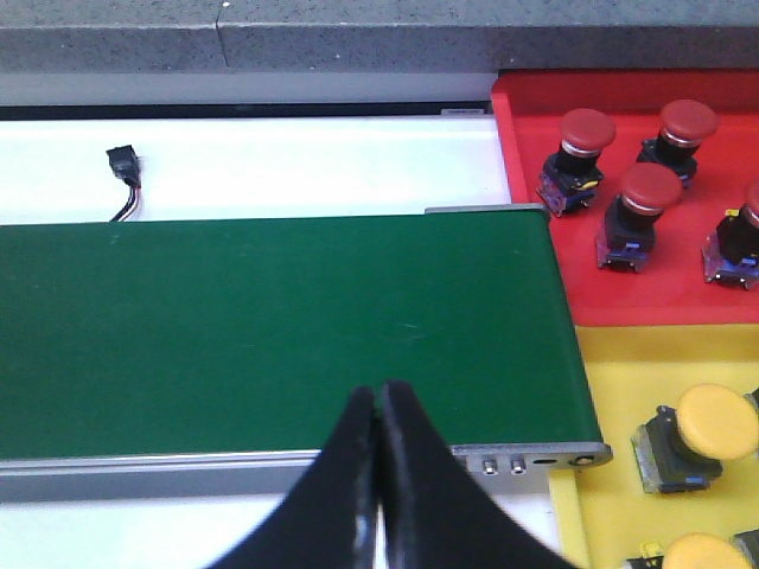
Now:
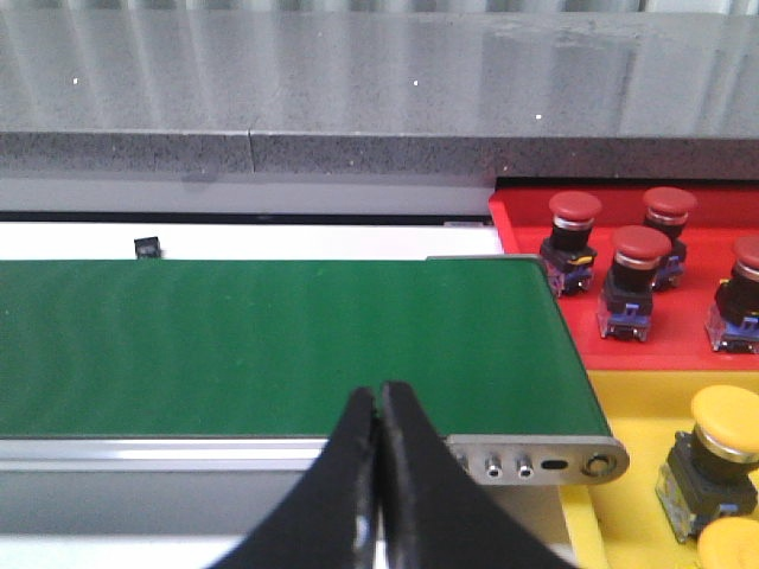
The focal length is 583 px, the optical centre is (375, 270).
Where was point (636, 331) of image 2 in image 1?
[633, 264]
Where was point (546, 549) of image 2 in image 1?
on the gripper
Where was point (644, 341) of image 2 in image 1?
[639, 272]
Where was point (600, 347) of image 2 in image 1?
[595, 280]
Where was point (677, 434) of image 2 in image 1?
[659, 408]
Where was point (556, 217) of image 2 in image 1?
[564, 141]
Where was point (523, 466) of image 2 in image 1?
[517, 467]
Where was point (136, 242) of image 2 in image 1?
[109, 153]
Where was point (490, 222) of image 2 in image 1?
[491, 110]
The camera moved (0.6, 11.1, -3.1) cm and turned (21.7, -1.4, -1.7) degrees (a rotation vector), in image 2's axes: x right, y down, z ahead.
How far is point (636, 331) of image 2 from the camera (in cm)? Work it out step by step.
In image 1: (633, 264)
Lens distortion: small
Corrected for the turn = (633, 264) rotated by (-21.7, 1.4, 1.7) degrees = (667, 505)
Disparity in y = 505 - 331 = 174 px
Pixels from centre = 505 - 270 = 235 px
Depth = (focal length × move down - pixels from centre × move ahead) / disparity = (583 × 11.1 - 235 × (-3.1)) / 174 = (6471.3 - (-728.5)) / 174 = 7199.8 / 174 = 41.4 cm
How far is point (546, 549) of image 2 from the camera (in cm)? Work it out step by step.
In image 1: it moves with the camera, so can't triangulate
Estimated depth ≈ 6.3 cm
